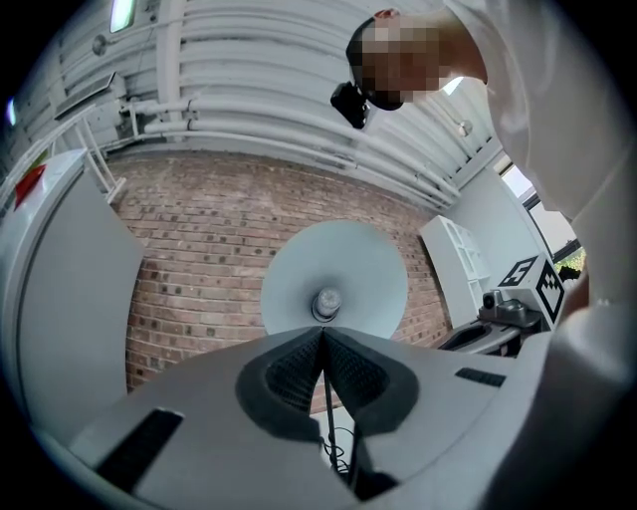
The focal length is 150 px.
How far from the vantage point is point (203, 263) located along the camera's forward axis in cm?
63.8

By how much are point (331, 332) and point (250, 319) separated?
0.66m

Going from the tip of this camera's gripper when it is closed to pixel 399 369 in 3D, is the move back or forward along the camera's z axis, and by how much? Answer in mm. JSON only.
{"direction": "back", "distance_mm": 62}

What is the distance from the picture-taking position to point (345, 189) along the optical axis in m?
1.37

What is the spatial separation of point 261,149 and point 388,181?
145.8 cm

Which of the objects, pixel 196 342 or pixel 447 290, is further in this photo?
pixel 447 290

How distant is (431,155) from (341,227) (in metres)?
2.60

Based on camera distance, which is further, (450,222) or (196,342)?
(450,222)

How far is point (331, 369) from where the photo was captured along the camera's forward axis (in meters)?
0.09

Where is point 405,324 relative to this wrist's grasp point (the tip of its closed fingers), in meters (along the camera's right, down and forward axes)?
(0.574, 0.438, 0.795)

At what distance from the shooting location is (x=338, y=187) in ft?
4.39

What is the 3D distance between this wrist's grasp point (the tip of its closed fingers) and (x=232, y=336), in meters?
0.67

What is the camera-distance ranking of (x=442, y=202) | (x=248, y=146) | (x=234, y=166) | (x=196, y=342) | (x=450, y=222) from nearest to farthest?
(x=196, y=342) < (x=234, y=166) < (x=248, y=146) < (x=450, y=222) < (x=442, y=202)

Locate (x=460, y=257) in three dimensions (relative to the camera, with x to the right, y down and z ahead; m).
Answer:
(1.171, 0.036, 1.001)

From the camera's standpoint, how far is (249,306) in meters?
0.64

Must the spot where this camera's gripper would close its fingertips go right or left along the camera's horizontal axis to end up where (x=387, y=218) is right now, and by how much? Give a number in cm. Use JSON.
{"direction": "right", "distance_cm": 65.0}

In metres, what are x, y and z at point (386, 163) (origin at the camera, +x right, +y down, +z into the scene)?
(0.705, -0.967, 1.411)

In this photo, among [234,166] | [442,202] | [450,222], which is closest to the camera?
[234,166]

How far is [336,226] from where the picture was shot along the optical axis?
4.51 inches

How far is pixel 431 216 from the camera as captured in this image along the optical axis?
6.449 ft

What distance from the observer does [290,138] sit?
1.08m

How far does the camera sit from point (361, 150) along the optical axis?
4.435 ft

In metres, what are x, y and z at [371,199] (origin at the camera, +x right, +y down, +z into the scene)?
(0.520, -0.554, 1.463)

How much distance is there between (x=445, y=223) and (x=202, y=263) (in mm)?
1888

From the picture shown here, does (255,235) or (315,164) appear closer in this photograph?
(255,235)

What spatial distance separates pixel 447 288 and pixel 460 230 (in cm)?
78.3

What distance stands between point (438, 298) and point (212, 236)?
1816mm
